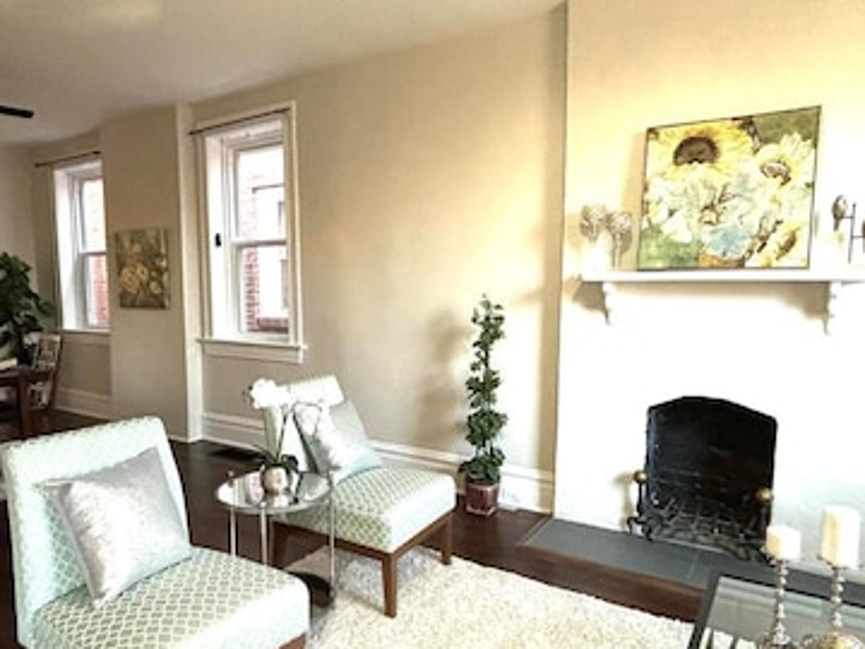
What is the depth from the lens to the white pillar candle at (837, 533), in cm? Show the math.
Edge pixels: (842, 505), (839, 569)
Actual size parallel to the image plane: about 16.2 cm
Size in pixels = sqrt((842 - 839)^2 + (569 - 505)^2) = 64 px
Focal length: about 620 px
Depth = focal length * actual size / size in pixels = 620 * 16.2 / 64 = 156.9 cm
